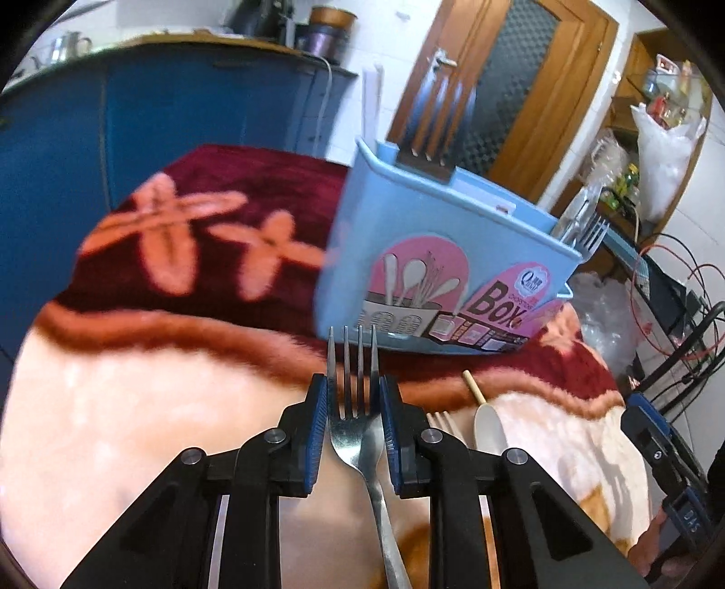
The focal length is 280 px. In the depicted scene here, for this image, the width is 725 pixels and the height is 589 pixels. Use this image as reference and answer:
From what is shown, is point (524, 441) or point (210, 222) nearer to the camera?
point (524, 441)

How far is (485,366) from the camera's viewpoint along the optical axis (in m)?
0.191

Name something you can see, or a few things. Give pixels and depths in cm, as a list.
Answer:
- chopstick [474,387]: 16.8 cm
- blanket [136,407]: 9.7 cm
- pale spoon [490,428]: 13.8 cm
- blue box [435,277]: 13.5 cm
- fork [355,425]: 11.7 cm

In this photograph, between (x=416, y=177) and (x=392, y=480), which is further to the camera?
(x=416, y=177)

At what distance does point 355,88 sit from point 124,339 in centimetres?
152.3

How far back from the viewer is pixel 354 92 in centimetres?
111.9

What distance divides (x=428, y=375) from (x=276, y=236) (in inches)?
6.18

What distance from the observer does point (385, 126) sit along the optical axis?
120.7 centimetres

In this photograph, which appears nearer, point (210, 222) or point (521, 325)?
point (521, 325)

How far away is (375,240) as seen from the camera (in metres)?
0.121

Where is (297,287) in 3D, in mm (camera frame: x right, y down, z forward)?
(-40, -16, 188)

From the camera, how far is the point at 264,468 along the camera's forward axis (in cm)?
6.2

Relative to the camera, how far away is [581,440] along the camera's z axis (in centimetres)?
16.4

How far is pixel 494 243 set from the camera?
0.120m

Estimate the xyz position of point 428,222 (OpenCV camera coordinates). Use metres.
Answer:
(0.031, -0.037, 0.113)

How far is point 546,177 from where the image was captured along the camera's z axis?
1.073 metres

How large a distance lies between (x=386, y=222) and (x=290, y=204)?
0.176 meters
